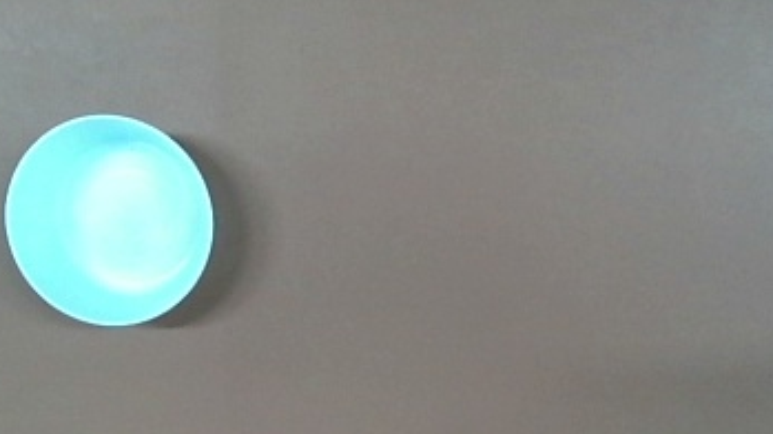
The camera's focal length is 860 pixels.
Check whether the width of the blue bowl is under 0.08 meters. Return a boolean.
False
Give the depth of the blue bowl relative to the camera. (Unit: meters) Use a full sentence.
The depth at the blue bowl is 0.524 meters.
